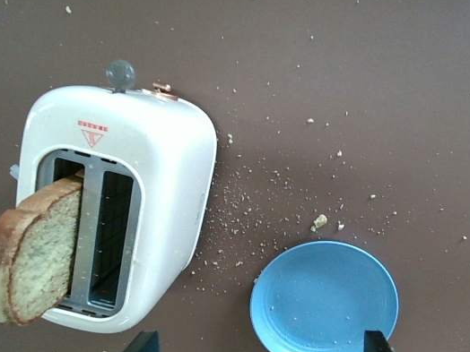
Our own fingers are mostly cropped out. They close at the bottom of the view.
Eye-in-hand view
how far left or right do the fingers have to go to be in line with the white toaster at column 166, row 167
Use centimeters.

The TCP must translate sideways to align with the white toaster at column 166, row 167, by 8.7 centimeters left.

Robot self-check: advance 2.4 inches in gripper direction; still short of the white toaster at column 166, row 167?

yes

